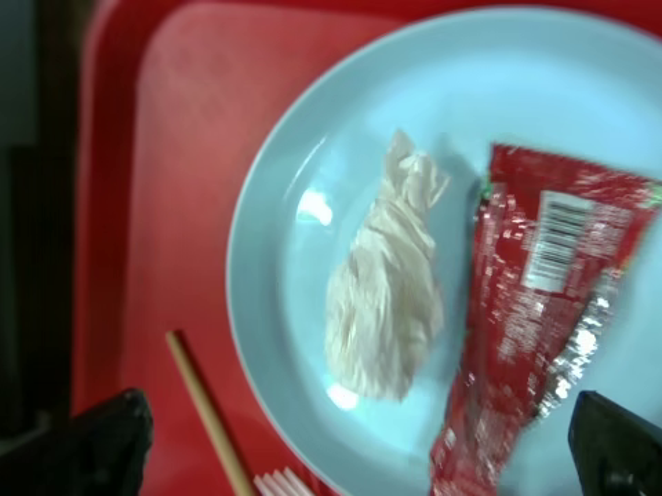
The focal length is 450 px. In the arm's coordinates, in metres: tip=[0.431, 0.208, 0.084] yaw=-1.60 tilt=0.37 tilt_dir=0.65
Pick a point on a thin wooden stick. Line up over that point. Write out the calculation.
Thin wooden stick: pixel (208, 419)
Going straight down, the gripper lands at: (406, 316)
Gap right in the picture ~ -0.096 m
Gap up in the picture ~ -0.064 m
Picture right, in the arm's axes = (cos(yaw), sin(yaw)) = (cos(-1.60), sin(-1.60)) = (-0.029, -1.000)
Picture up, in the arm's axes = (-sin(yaw), cos(yaw)) = (1.000, -0.029)
Move = gap right * picture right + gap up * picture up = -0.096 * (-0.029, -1.000) + (-0.064) * (1.000, -0.029) = (-0.061, 0.098) m
Target = tip + move = (0.431, 0.208) + (-0.061, 0.098) = (0.370, 0.306) m
Length of the move = sqrt((-0.061)**2 + 0.098**2) = 0.115 m
Already lined up (within 0.02 m)? 0.115 >= 0.02, so no
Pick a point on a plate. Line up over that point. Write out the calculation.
Plate: pixel (544, 77)
Going straight down, the gripper lands at: (406, 316)
Gap right in the picture ~ 0.043 m
Gap up in the picture ~ 0.081 m
Picture right, in the arm's axes = (cos(yaw), sin(yaw)) = (cos(-1.60), sin(-1.60)) = (-0.029, -1.000)
Picture up, in the arm's axes = (-sin(yaw), cos(yaw)) = (1.000, -0.029)
Move = gap right * picture right + gap up * picture up = 0.043 * (-0.029, -1.000) + 0.081 * (1.000, -0.029) = (0.080, -0.045) m
Target = tip + move = (0.431, 0.208) + (0.080, -0.045) = (0.511, 0.163) m
Length of the move = sqrt(0.080**2 + (-0.045)**2) = 0.092 m
Already lined up (within 0.02 m)? 0.092 >= 0.02, so no
